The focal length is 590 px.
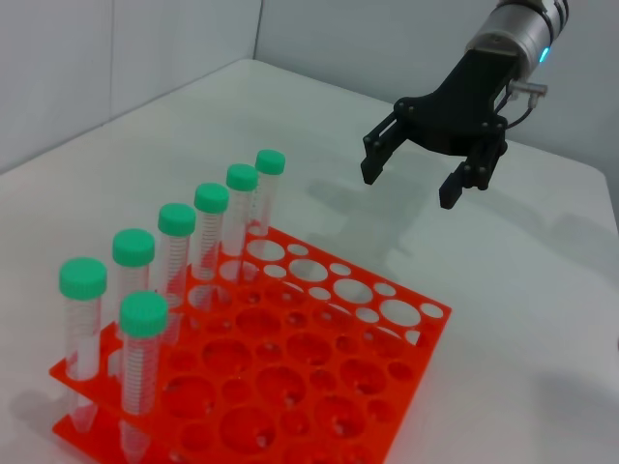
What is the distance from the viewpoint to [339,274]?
0.456m

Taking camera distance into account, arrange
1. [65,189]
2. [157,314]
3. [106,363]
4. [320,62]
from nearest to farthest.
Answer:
1. [157,314]
2. [106,363]
3. [65,189]
4. [320,62]

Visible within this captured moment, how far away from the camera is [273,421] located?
1.029 feet

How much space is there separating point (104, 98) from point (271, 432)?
1.491 feet

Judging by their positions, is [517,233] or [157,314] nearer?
[157,314]

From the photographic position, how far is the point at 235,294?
39.6 cm

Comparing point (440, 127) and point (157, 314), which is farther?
point (440, 127)

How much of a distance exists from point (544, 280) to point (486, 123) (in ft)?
0.683

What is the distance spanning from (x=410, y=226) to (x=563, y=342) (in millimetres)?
183

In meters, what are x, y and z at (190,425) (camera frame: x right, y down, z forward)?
(-0.055, 0.093, 0.288)

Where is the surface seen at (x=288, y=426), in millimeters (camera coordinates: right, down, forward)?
(-8, 104, 321)

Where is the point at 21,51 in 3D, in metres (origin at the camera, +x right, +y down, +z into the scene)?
(-0.239, -0.156, 0.506)

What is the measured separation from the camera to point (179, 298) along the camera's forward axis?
0.364 meters

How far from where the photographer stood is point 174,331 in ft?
1.161

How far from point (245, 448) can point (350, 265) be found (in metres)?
0.175

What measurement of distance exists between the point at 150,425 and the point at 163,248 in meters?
0.099

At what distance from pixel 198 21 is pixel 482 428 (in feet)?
1.996

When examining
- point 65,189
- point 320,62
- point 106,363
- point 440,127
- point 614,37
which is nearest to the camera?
point 106,363

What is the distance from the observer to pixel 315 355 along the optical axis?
373 millimetres

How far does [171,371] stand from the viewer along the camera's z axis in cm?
31.9

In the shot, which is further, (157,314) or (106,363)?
(106,363)

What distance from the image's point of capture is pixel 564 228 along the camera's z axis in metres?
0.688

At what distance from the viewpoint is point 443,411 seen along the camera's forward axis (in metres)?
0.408
